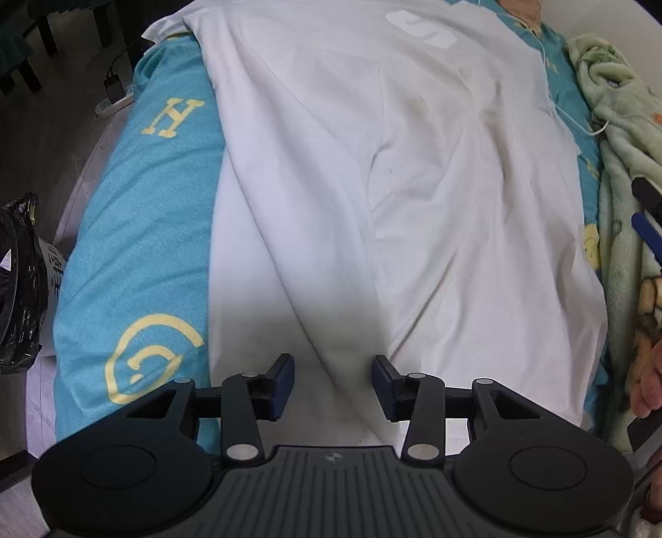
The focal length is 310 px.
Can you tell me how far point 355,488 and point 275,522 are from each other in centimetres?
1.6

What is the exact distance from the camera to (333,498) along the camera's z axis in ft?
0.151

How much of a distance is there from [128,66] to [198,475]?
3.438ft

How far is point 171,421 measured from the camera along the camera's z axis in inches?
2.57

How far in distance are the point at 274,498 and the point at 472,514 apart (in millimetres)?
35

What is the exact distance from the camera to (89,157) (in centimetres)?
55.1

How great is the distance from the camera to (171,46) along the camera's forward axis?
9.41 inches

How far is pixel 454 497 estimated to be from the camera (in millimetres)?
44

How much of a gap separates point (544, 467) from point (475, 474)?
17 mm

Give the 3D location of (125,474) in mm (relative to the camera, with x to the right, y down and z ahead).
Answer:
(-42, 37, 43)

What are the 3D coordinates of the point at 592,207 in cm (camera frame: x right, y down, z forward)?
(41.0, -12.7, 34.9)

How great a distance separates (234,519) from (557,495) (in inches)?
2.37

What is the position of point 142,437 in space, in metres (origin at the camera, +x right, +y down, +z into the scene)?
(-0.044, 0.035, 0.055)

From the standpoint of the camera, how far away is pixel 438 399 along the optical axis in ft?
0.271

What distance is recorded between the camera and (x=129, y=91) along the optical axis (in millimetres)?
571

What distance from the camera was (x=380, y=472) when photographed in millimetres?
53

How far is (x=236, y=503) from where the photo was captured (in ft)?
0.140
